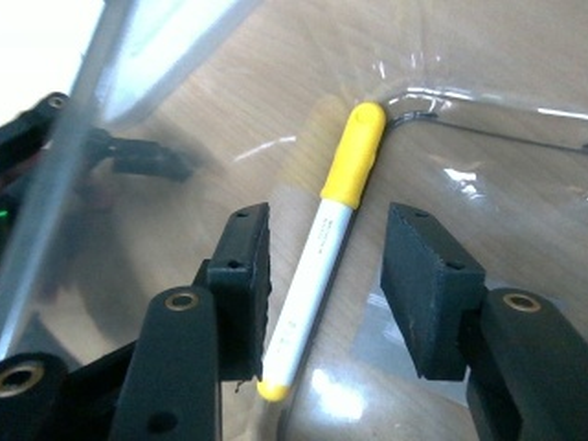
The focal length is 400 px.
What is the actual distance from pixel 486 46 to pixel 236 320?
170 millimetres

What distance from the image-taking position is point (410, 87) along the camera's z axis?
0.612 ft

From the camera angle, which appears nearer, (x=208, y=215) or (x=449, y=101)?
(x=449, y=101)

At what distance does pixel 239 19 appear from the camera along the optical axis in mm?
224

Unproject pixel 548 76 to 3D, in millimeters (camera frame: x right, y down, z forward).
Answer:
(107, -61, 168)

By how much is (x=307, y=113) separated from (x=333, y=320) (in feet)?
0.337

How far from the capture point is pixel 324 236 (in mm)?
172

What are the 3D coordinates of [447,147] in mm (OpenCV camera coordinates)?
(68, -32, 177)

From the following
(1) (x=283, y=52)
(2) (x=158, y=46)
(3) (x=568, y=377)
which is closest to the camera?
(3) (x=568, y=377)

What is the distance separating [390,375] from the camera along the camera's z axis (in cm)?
17.1

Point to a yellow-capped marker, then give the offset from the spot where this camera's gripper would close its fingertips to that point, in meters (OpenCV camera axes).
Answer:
[326,239], offset (0.007, 0.002, 0.059)

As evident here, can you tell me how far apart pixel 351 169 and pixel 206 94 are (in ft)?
0.337

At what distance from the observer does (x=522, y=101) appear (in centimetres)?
17.0

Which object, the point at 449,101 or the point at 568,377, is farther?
the point at 449,101

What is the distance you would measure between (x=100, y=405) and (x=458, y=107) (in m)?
0.175

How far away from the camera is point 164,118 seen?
0.762 feet

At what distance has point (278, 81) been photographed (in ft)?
0.691

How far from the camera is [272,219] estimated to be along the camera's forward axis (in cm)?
20.1
